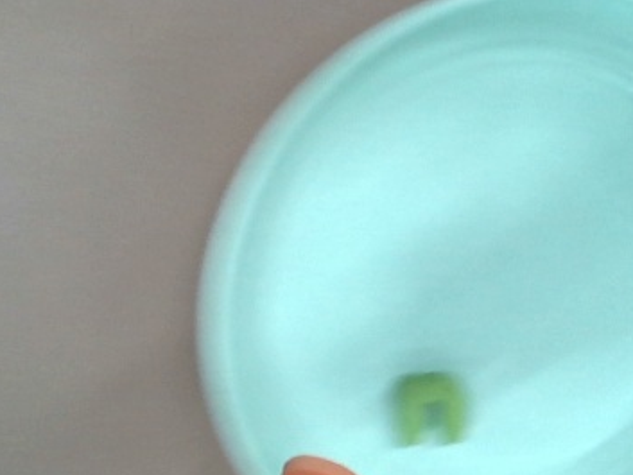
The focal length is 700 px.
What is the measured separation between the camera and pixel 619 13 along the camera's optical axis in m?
0.192

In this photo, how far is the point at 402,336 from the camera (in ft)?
0.741

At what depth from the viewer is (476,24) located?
19.5 centimetres

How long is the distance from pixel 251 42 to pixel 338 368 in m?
0.105

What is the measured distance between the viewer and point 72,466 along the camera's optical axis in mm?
233

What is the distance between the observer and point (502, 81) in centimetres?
20.8

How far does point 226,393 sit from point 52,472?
0.247 ft

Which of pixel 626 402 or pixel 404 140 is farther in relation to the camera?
pixel 626 402

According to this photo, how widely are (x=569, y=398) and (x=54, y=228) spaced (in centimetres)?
17.8

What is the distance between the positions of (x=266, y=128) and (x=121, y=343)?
83 mm

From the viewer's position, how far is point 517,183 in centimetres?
21.8

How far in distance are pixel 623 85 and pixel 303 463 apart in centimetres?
14.9

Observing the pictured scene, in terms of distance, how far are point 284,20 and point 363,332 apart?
9.9cm

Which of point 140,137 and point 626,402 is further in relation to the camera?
point 626,402

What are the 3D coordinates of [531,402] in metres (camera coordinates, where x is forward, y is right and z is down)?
(0.233, 0.075, 0.057)

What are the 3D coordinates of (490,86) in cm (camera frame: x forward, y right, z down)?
(20.9, 5.2, -4.5)

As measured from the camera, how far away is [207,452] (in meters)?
0.235

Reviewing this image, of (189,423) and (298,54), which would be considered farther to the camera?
(189,423)

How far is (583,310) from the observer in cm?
22.7

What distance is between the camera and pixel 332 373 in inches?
8.86

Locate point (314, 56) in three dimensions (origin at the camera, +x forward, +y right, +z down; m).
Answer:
(0.212, 0.000, -0.054)
